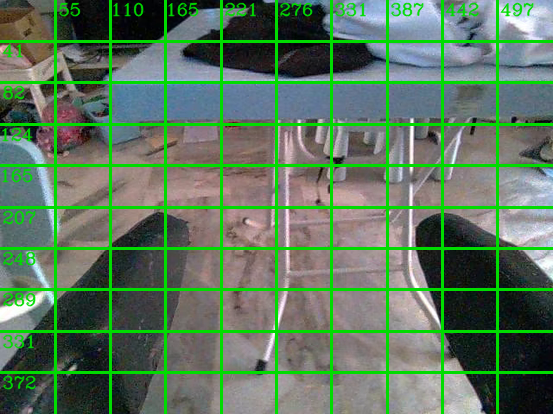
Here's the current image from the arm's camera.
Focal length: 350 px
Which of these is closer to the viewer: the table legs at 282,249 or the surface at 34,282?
the surface at 34,282
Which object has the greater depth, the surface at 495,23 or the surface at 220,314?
the surface at 220,314
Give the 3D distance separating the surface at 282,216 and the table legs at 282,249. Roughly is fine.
9 centimetres
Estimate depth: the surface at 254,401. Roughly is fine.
81 centimetres
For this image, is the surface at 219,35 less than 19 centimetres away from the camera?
no
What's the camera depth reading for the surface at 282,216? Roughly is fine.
90 centimetres
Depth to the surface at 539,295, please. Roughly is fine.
6 centimetres
